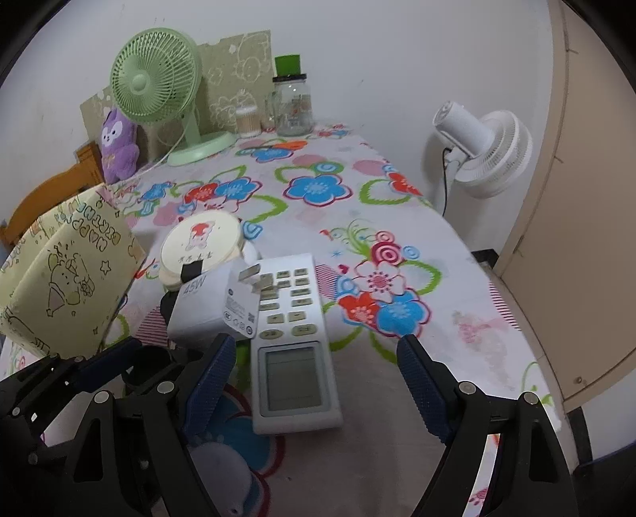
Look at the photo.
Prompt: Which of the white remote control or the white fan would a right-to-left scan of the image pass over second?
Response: The white remote control.

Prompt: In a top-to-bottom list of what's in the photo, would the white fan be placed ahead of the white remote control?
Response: Yes.

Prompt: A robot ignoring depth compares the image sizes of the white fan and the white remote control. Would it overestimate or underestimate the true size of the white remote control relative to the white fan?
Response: Overestimate.

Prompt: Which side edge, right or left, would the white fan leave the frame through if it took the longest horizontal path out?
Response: Left.

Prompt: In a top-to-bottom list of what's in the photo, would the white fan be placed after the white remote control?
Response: No.

